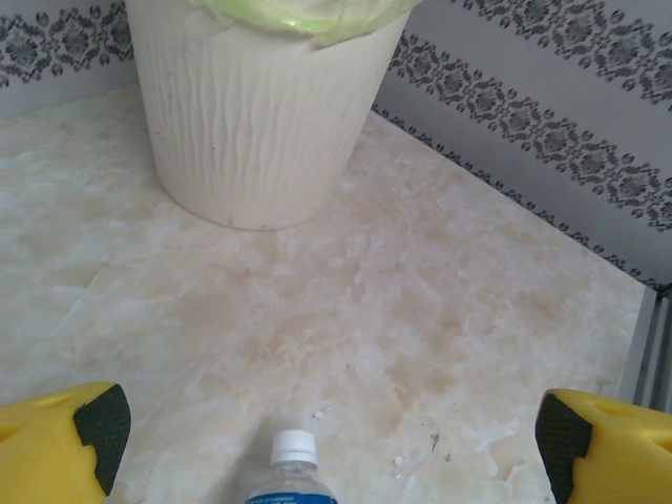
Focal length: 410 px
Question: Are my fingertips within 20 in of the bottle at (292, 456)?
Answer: Yes.

